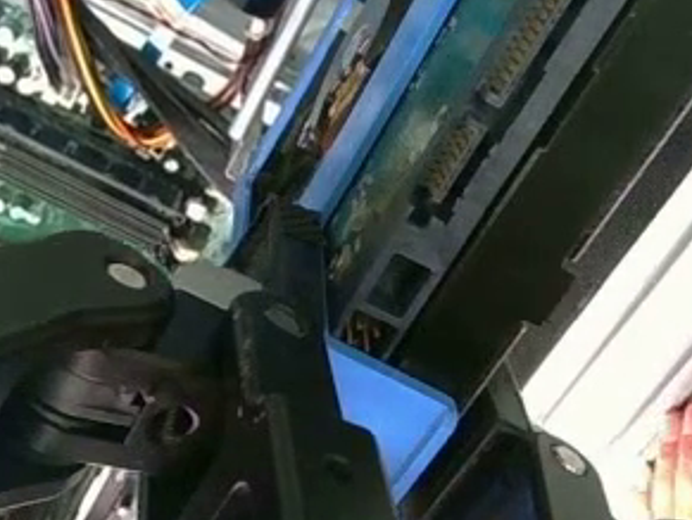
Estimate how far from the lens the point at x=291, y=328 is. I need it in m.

The point at x=291, y=328 sits about 0.11 m away.

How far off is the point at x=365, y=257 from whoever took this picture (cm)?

It's roughly 14 cm from the lens.

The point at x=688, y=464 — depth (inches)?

About 18 in from the camera.

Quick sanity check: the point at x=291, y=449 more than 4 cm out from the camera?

Yes

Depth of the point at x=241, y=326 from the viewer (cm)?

That's 11 cm.

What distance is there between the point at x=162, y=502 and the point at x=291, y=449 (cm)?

Straight line: 3 cm.

